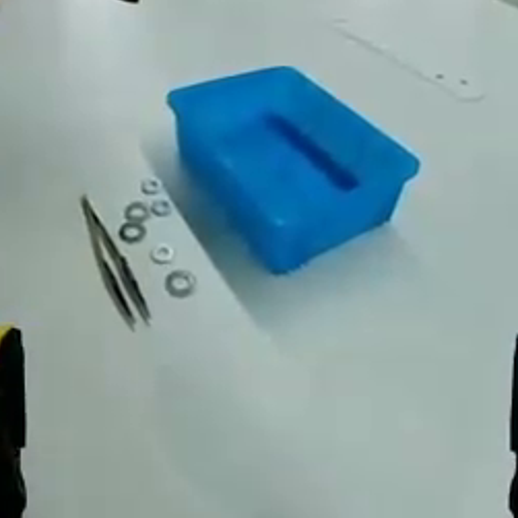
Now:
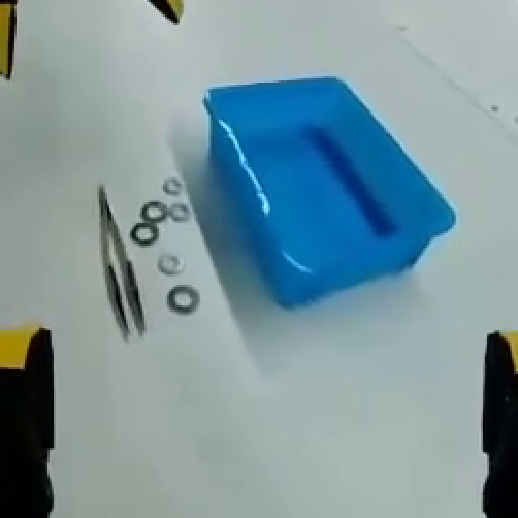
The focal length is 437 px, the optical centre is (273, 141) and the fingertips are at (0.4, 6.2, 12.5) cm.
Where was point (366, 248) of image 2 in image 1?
[341, 209]
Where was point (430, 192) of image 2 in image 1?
[391, 147]
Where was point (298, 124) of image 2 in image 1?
[257, 113]
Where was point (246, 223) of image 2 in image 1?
[225, 205]
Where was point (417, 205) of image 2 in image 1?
[381, 160]
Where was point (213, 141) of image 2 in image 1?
[181, 137]
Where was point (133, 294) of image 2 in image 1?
[132, 285]
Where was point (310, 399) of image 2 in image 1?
[318, 353]
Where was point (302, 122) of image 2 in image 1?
[261, 111]
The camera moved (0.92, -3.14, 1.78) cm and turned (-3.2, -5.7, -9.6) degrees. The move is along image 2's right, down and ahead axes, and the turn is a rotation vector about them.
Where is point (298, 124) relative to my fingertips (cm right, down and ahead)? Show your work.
In image 1: (257, 113)
Lens distortion: small
Without the rotation = (257, 113) rotated by (3.2, 5.7, 9.6) degrees = (307, 90)
Disparity in y = 90 − 124 = -34 px
Pixels from centre = 90 − 141 = -51 px
Depth = (focal length × move down − pixels from centre × move ahead) ÷ disparity = (437 × (-3.14) − (-51) × 1.78) ÷ (-34) = (-1372.18 − (-90.78)) ÷ (-34) = -1281.4 ÷ (-34) = 37.7 cm
Right of the camera = (x − centre x) × depth ÷ focal length = (298 − 273) × 37.7 ÷ 437 = 2.2 cm
Down from the camera = (y − centre y) × depth ÷ focal length = (124 − 141) × 37.7 ÷ 437 = -1.5 cm
From the fingertips = (right, down, depth) − fingertips = (2.2, -1.5, 37.7) − (0.4, 6.2, 12.5) = (1.8, -7.7, 25.2) cm
Between the fingers? no
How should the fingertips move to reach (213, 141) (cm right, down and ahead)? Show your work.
In image 1: (181, 137)
Lens distortion: small
Without the rotation = (181, 137) rotated by (3.2, 5.7, 9.6) degrees = (229, 101)
Disparity in y = 101 − 141 = -40 px
Pixels from centre = 101 − 141 = -40 px
Depth = (focal length × move down − pixels from centre × move ahead) ÷ disparity = (437 × (-3.14) − (-40) × 1.78) ÷ (-40) = (-1372.18 − (-71.2)) ÷ (-40) = -1300.98 ÷ (-40) = 32.5 cm
Right of the camera = (x − centre x) × depth ÷ focal length = (213 − 273) × 32.5 ÷ 437 = -4.5 cm
Down from the camera = (y − centre y) × depth ÷ focal length = (141 − 141) × 32.5 ÷ 437 = 0.0 cm
From the fingertips = (right, down, depth) − fingertips = (-4.5, 0.0, 32.5) − (0.4, 6.2, 12.5) = (-4.9, -6.2, 20.0) cm
Between the fingers? no
